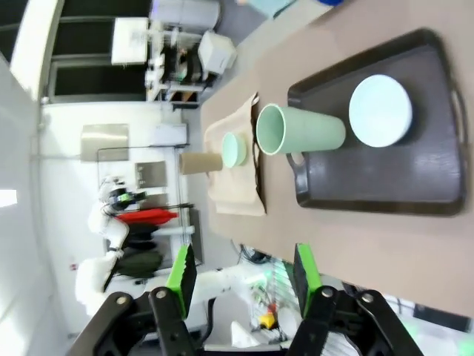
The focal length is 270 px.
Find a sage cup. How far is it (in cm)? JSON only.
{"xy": [308, 133], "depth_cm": 43.7}
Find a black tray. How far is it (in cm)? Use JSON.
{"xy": [400, 179], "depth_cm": 39.6}
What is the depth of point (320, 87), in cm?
54.1
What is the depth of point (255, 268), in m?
1.083
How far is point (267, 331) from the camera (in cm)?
99.0
